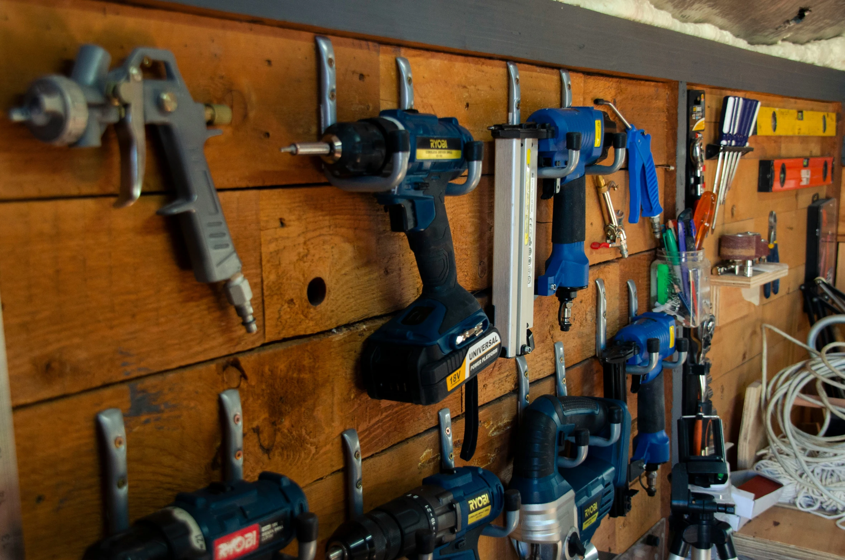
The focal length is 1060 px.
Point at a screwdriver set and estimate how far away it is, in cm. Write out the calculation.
Location: (732, 143)
Edge pixels: (711, 227), (744, 97)
Size in pixels = √((744 - 711)² + (227 - 97)²) = 134 px
Actual size ≈ 22.3 cm
Depth = focal length × actual size / size in pixels = 1060 × 22.3 / 134 = 176.4 cm
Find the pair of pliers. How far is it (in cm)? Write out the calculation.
Location: (772, 254)
Edge pixels: (770, 294), (773, 210)
Size in pixels = √((773 - 770)² + (294 - 210)²) = 84 px
Actual size ≈ 16.1 cm
Depth = focal length × actual size / size in pixels = 1060 × 16.1 / 84 = 203.2 cm
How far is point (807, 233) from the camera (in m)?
2.228
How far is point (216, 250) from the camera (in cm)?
95.3
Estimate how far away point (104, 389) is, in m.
0.936
